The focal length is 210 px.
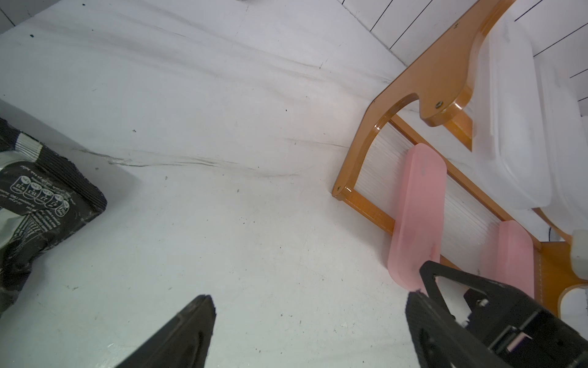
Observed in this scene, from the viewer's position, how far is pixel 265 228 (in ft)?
0.798

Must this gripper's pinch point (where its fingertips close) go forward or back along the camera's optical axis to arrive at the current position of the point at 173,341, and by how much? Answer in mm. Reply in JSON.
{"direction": "back", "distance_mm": 24}

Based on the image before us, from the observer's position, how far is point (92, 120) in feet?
0.659

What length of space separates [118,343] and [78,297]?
0.160 feet

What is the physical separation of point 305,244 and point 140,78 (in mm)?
257

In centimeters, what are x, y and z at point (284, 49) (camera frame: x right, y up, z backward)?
(-2.8, 19.5, -31.8)

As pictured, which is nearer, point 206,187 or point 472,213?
point 206,187

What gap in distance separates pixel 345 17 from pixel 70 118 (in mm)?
438

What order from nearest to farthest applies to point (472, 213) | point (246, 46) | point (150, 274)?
point (150, 274) → point (246, 46) → point (472, 213)

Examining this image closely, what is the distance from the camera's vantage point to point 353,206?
281mm

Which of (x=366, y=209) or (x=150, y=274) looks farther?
(x=366, y=209)

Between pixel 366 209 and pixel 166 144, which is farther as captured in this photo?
pixel 366 209

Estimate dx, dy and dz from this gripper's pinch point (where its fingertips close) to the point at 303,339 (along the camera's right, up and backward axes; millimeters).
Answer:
(0, -112, -136)

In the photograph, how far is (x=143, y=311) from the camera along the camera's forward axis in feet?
0.602

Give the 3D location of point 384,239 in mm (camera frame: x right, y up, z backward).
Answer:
(122, -76, -311)

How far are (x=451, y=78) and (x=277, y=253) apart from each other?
0.239 meters

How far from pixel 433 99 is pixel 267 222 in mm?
207

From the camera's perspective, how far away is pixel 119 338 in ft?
0.570

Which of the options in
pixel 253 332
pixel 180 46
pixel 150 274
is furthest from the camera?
pixel 180 46

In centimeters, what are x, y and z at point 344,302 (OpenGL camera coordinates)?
(5.3, -14.0, -26.1)

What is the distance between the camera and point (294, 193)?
0.881 ft

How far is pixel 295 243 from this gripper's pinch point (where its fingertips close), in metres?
0.159

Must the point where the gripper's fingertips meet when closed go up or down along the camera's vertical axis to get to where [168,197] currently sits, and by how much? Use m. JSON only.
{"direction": "up", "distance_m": 0.038}

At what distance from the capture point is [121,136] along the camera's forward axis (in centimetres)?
20.7

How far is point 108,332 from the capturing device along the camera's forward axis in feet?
0.563

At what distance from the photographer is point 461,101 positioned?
166mm

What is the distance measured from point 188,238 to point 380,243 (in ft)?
0.826
